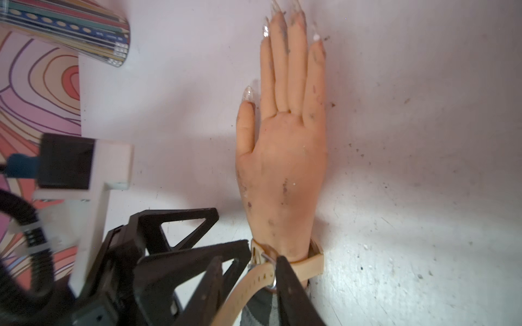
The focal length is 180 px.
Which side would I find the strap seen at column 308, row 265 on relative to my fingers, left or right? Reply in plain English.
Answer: With the gripper as reference, the strap seen at column 308, row 265 sits to the right.
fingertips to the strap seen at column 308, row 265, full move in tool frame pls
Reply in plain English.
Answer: Measured from the fingertips in the gripper frame, the strap seen at column 308, row 265 lies 4.1 cm to the right, 3.8 cm down and 2.8 cm forward.
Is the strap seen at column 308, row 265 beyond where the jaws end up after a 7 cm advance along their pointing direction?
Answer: No
